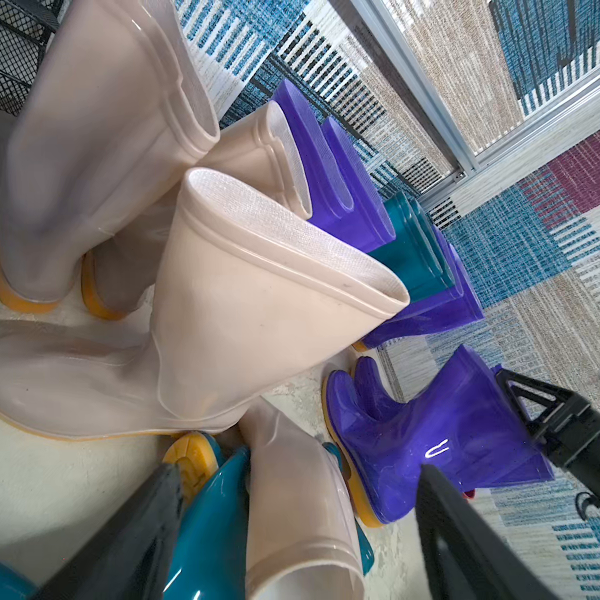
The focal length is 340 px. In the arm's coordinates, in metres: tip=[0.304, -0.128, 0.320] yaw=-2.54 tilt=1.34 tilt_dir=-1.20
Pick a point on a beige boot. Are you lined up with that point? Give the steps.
Beige boot: at (268, 294)
Going straight down, the gripper lands at: (18, 581)
Error right in the picture ~ 0.015 m
Error up in the picture ~ 0.109 m
Picture right, in the arm's axes = (cos(yaw), sin(yaw)) = (cos(-2.54), sin(-2.54)) = (-0.824, -0.566)
Picture up, in the arm's axes = (-sin(yaw), cos(yaw)) = (0.566, -0.824)
Move = error right * picture right + error up * picture up = 0.015 * (-0.824, -0.566) + 0.109 * (0.566, -0.824) = (0.049, -0.098) m
Target = tip + move = (0.304, -0.128) + (0.049, -0.098) = (0.353, -0.226) m
Length of the move = sqrt(0.049**2 + (-0.098)**2) = 0.110 m
Lined up (within 0.02 m)? 0.110 >= 0.02, so no
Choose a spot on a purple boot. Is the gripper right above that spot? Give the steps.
Purple boot: at (458, 430)
Going straight down, the gripper lands at: (18, 581)
Error right in the picture ~ 0.385 m
Error up in the picture ~ 0.159 m
Picture right, in the arm's axes = (cos(yaw), sin(yaw)) = (cos(-2.54), sin(-2.54)) = (-0.824, -0.566)
Picture up, in the arm's axes = (-sin(yaw), cos(yaw)) = (0.566, -0.824)
Move = error right * picture right + error up * picture up = 0.385 * (-0.824, -0.566) + 0.159 * (0.566, -0.824) = (-0.227, -0.349) m
Target = tip + move = (0.304, -0.128) + (-0.227, -0.349) = (0.077, -0.477) m
Length of the move = sqrt((-0.227)**2 + (-0.349)**2) = 0.416 m
Lined up (within 0.02 m)? 0.416 >= 0.02, so no
